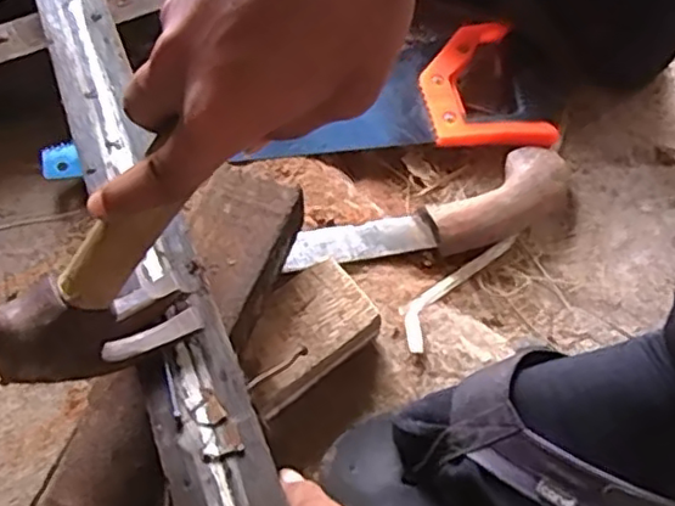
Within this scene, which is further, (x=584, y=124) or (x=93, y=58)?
(x=584, y=124)

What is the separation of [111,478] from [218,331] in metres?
0.091

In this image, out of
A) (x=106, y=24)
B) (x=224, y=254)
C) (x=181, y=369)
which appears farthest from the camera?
(x=106, y=24)

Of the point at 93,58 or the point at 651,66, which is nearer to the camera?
the point at 93,58

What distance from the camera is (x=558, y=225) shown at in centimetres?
58.1

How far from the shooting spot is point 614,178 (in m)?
0.605

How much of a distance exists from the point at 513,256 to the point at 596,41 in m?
0.197

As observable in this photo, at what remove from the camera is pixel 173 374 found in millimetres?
359

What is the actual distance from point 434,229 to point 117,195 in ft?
1.001

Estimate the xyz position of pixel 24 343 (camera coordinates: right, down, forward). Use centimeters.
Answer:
(-13.6, 4.0, 30.3)

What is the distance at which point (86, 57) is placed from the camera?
47.1cm

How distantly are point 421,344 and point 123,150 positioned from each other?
22.9 cm

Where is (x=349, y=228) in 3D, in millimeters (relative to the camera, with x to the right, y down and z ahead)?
(8, -19, 524)

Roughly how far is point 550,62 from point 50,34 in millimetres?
417

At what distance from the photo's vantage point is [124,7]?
1.766 ft

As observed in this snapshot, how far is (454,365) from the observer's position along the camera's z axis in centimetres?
48.4

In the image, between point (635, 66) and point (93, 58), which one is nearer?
point (93, 58)

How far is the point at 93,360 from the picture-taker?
0.336 meters

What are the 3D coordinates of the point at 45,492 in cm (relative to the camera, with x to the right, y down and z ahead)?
(-14.9, 12.2, 36.3)

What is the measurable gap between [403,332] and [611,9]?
31.1 cm

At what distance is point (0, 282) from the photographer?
1.631ft

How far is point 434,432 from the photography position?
1.368 ft

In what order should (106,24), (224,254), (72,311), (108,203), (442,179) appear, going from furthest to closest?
(442,179) > (106,24) > (224,254) > (72,311) > (108,203)
